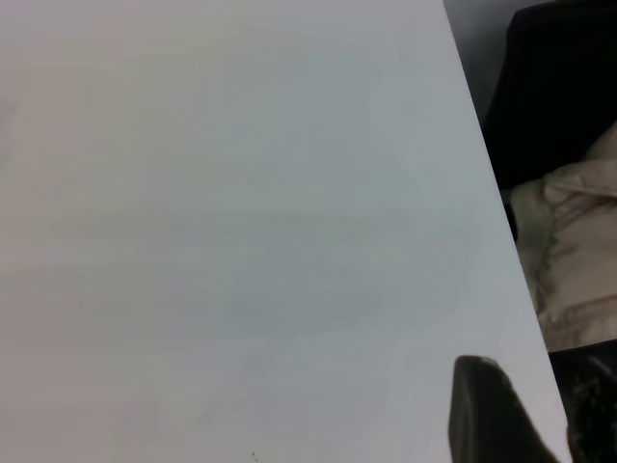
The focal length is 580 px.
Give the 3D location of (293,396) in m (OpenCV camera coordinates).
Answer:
(-0.007, 0.121, 0.444)

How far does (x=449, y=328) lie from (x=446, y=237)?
0.088 m

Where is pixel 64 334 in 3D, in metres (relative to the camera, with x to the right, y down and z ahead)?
(-0.180, 0.074, 0.445)

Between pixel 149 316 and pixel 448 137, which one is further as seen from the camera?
pixel 448 137

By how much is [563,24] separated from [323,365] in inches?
23.39

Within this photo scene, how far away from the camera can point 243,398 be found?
43.8 centimetres

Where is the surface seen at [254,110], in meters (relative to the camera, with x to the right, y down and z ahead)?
(-0.048, -0.124, 0.577)

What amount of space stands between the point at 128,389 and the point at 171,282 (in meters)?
0.090

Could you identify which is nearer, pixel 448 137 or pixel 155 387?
pixel 155 387

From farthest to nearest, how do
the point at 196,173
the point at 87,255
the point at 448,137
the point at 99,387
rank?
the point at 448,137 > the point at 196,173 > the point at 87,255 > the point at 99,387

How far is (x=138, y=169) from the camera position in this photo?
526 millimetres

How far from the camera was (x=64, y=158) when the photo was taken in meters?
0.522

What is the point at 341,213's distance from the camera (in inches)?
20.90

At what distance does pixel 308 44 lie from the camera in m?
0.631

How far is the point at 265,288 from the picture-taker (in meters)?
0.485

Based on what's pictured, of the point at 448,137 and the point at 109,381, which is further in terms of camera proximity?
the point at 448,137

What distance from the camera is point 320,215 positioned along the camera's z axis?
0.527 meters

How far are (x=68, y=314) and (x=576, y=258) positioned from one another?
55.0 centimetres

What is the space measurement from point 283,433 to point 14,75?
41.5 cm

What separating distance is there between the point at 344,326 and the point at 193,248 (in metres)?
0.142

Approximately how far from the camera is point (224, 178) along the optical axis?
0.533 meters

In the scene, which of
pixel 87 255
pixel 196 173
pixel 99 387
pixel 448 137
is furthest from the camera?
pixel 448 137

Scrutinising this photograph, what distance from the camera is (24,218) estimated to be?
48.9 cm
